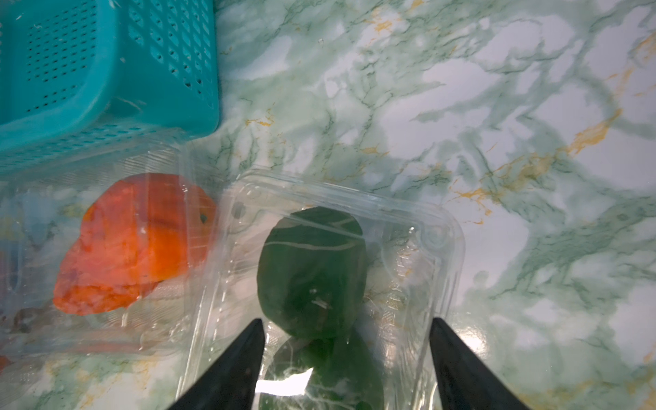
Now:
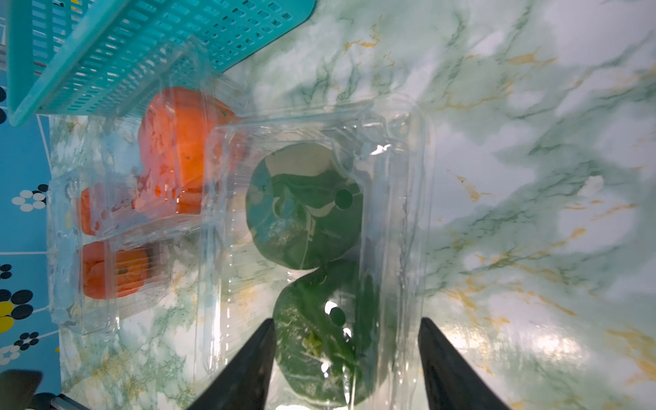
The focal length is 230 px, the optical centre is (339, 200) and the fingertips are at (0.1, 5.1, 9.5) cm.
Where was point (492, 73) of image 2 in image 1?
[352, 158]
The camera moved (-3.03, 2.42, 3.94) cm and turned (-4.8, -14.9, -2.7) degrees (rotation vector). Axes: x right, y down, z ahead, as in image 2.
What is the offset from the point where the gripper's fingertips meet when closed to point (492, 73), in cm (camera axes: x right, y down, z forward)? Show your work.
In image 1: (352, 158)
Lens distortion: small
Without the rotation = (352, 158) rotated by (4.8, 14.9, 2.7) degrees = (418, 137)
Shift in x = 418 − 492 = -74 px
Pixels from centre = 418 − 339 = 79 px
Depth = (focal length × move right − pixels from centre × move ahead) ÷ shift = (230 × (-3.03) − 79 × 3.94) ÷ (-74) = (-696.9 − 311.26) ÷ (-74) = -1008.16 ÷ (-74) = 13.6 cm
Right of the camera ≈ 9.0 cm
Down from the camera ≈ -7.0 cm
Offset = (right, down, depth) − fingertips = (9.0, -7.0, 13.6) − (0.1, 5.1, 9.5) = (8.9, -12.1, 4.1) cm
Between the fingers? no
